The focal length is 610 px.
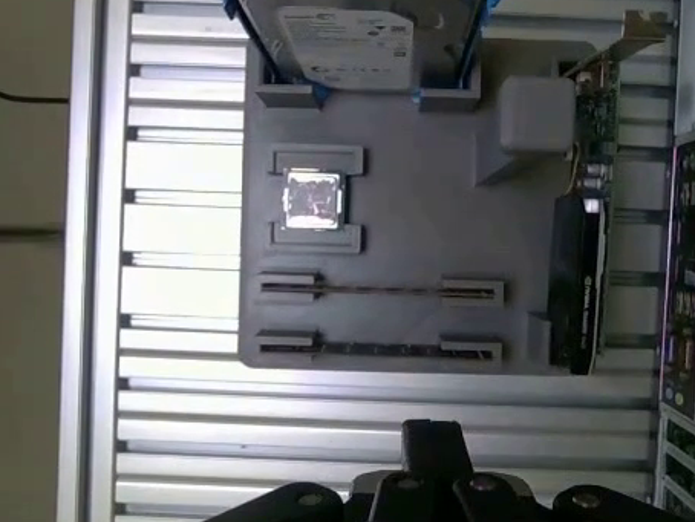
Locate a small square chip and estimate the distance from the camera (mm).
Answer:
[314, 201], 359 mm

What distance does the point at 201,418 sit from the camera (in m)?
0.387

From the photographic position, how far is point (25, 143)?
48.08 inches

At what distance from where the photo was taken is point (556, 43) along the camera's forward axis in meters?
0.360

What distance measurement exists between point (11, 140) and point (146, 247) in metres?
1.019

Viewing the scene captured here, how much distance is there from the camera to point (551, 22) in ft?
1.201

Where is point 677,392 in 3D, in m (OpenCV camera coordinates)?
(0.191, 0.077, 0.338)

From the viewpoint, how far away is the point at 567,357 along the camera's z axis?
30.5 cm

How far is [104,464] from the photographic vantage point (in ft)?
1.284

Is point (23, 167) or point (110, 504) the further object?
point (23, 167)

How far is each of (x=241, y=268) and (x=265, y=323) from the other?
0.037 m

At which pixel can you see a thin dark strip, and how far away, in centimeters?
(381, 346), 36.9 centimeters

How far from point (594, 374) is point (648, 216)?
10.4cm

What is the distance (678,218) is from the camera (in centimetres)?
34.4

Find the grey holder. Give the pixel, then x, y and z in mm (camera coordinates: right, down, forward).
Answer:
[404,218], at (35, -26, 367)

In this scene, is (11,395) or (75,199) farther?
(11,395)

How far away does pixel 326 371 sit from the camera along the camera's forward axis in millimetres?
378

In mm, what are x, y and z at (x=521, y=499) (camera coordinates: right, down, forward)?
(30, 42, 104)

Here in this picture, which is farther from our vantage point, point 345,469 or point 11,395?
point 11,395

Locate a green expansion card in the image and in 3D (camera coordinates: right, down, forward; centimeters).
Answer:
(580, 231), at (11.6, -1.4, 29.2)

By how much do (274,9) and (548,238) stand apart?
209mm
